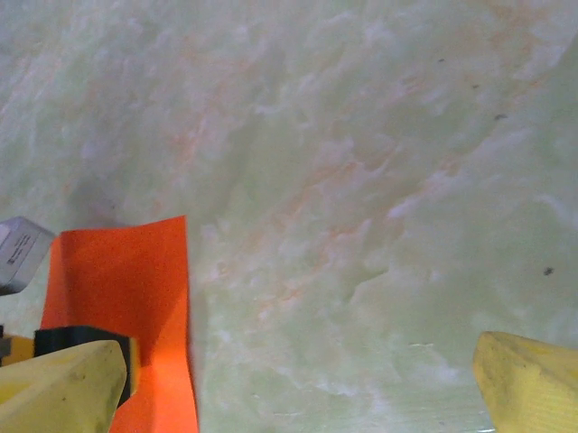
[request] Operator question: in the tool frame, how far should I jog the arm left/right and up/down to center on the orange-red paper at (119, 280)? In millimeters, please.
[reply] Left by 136 mm, then down by 87 mm
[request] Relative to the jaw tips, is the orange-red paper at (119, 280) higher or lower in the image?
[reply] Higher
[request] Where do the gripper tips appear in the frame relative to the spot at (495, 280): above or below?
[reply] Below
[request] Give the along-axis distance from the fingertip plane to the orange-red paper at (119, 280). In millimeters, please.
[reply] 158 mm
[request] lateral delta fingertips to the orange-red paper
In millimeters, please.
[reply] Left by 136 mm
